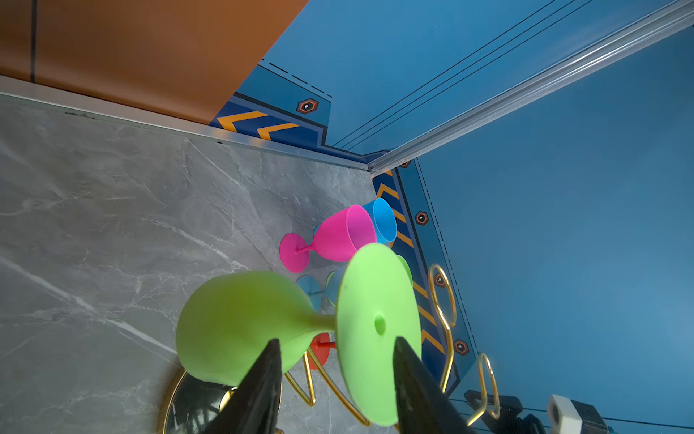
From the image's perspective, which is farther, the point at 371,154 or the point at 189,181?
the point at 371,154

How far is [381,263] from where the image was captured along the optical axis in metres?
0.13

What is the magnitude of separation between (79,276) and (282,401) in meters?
0.31

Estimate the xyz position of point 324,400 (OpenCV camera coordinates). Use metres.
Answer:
(-0.026, 0.323, 0.448)

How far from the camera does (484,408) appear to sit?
0.38 m

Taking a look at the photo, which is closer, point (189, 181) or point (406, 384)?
point (406, 384)

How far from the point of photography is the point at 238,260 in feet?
1.30

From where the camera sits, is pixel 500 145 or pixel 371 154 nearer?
pixel 500 145

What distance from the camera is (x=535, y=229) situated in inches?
25.28

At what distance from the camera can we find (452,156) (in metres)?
0.76

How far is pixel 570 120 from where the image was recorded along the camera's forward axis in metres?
0.60

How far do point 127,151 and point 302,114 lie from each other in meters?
0.30

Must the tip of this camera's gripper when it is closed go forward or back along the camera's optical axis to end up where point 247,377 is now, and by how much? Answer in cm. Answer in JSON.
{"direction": "back", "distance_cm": 2.2}

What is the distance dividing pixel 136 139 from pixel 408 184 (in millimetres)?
737

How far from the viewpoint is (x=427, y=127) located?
738mm

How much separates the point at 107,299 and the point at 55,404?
89mm

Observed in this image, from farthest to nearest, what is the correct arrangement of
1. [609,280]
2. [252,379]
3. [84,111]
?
1. [609,280]
2. [84,111]
3. [252,379]

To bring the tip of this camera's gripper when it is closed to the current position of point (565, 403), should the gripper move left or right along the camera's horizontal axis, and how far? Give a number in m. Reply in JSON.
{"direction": "right", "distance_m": 0.296}

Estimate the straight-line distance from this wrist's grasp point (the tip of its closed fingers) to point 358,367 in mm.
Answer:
14

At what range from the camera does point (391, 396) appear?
111mm

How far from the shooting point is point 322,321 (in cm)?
14.6

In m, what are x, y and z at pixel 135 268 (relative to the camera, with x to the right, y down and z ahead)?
(-0.246, 0.063, 0.296)

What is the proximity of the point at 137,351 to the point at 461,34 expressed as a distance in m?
0.63

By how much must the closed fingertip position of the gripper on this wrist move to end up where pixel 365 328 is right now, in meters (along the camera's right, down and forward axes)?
(0.013, -0.001, 0.018)

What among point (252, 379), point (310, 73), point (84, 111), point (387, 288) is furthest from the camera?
point (310, 73)

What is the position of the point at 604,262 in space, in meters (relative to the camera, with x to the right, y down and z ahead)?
(0.620, 0.107, 0.566)

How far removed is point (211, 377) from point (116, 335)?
0.18 meters
